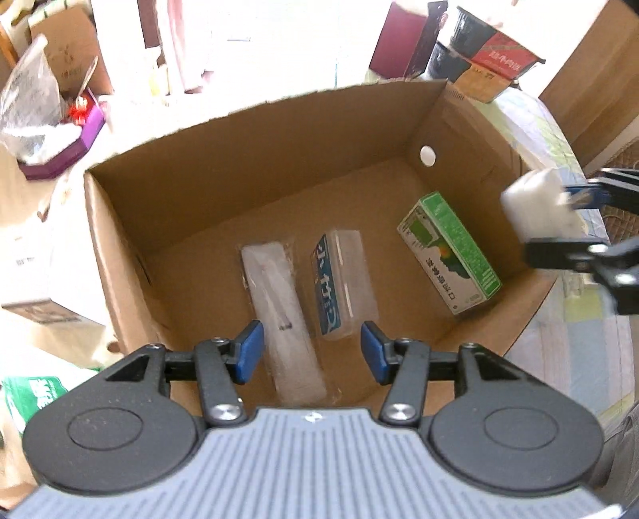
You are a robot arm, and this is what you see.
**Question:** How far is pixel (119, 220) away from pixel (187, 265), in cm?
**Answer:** 8.8 cm

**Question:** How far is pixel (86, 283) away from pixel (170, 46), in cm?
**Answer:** 124.4 cm

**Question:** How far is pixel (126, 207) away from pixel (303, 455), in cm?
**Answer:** 19.4 cm

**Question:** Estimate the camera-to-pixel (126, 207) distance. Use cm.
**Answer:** 17.5 cm

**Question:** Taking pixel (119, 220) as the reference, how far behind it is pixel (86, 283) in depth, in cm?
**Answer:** 23.1 cm

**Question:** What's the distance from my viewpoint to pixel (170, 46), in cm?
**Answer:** 103.2 cm

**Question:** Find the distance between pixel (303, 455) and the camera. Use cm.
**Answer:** 4.7 cm

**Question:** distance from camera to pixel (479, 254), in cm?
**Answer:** 25.2 cm

